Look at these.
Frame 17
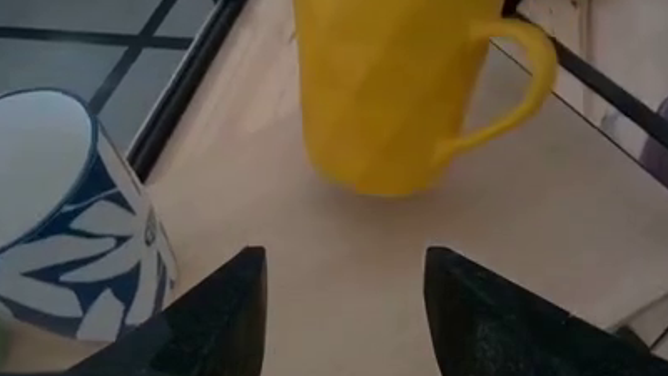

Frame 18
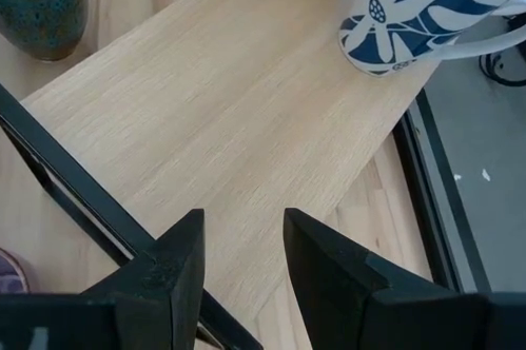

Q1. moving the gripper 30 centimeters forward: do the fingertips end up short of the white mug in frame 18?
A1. Nope

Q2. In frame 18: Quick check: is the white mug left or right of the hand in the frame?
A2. Right

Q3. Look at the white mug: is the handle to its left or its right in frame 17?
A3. Right

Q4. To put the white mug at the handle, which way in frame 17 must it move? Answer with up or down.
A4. Up

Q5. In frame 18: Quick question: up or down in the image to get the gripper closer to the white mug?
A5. Up

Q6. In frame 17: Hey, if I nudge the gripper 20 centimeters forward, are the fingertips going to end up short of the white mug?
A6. Nope

